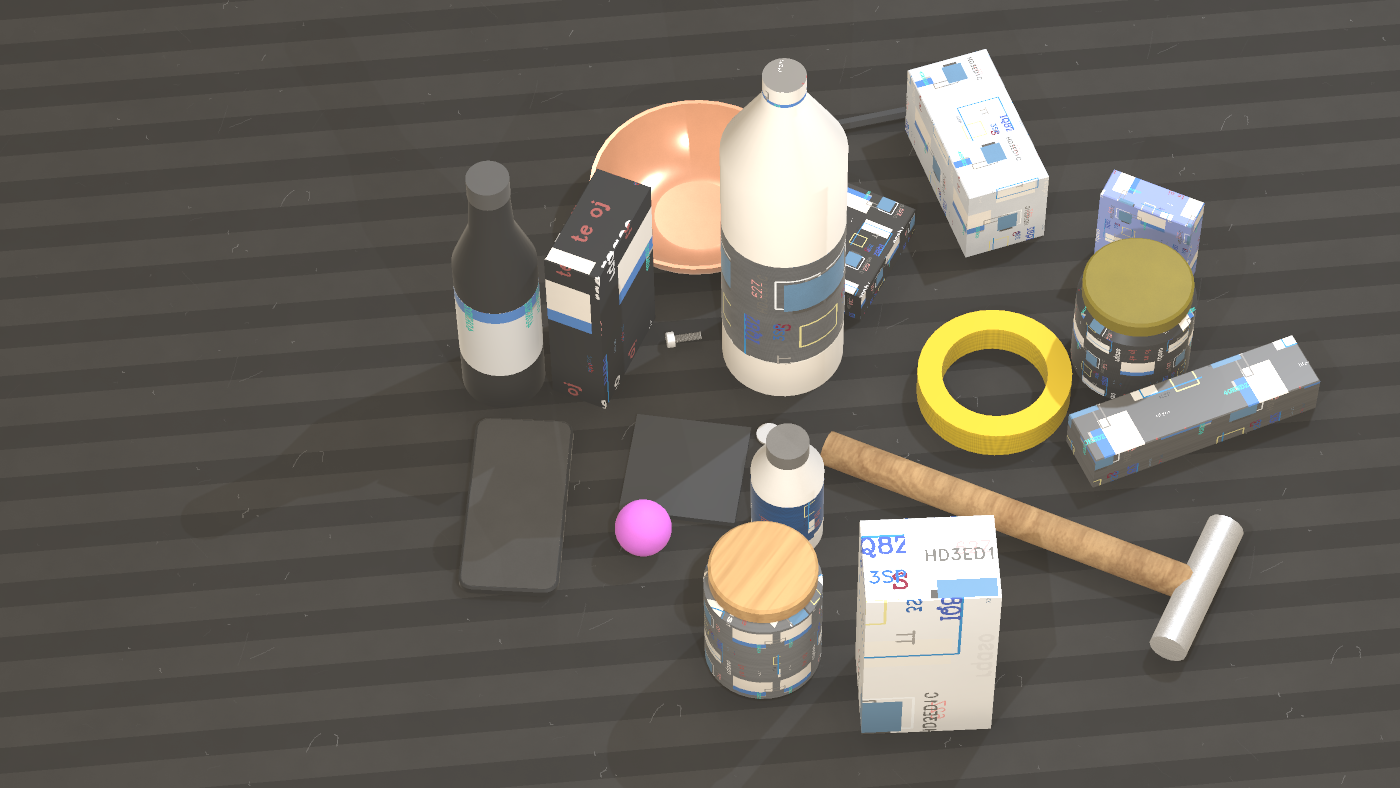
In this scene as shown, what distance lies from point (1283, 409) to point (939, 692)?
1.191 feet

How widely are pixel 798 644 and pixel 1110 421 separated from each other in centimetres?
30.2

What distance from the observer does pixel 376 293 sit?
3.17m

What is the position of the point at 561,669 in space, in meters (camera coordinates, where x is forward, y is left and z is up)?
(2.989, 0.096, -0.190)

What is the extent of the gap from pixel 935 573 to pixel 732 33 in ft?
2.09

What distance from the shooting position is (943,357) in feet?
10.19

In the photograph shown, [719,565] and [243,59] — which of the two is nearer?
[719,565]

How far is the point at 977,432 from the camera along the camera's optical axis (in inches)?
120.84

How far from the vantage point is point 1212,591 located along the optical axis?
9.830 ft

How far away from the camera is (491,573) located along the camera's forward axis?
119.09 inches

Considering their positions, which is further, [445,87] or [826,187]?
[445,87]

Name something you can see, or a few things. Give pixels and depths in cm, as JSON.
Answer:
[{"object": "box", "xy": [927, 623], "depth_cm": 284.2}, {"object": "bottle", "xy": [783, 237], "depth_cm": 296.3}]

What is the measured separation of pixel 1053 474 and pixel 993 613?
0.864 feet

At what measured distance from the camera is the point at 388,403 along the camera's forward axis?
311.9cm

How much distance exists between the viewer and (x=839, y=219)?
2.98 metres

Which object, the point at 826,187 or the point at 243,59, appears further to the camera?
the point at 243,59

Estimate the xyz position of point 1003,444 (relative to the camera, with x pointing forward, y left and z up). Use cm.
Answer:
(307.6, -21.6, -3.6)

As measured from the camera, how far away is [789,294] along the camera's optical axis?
301.7cm
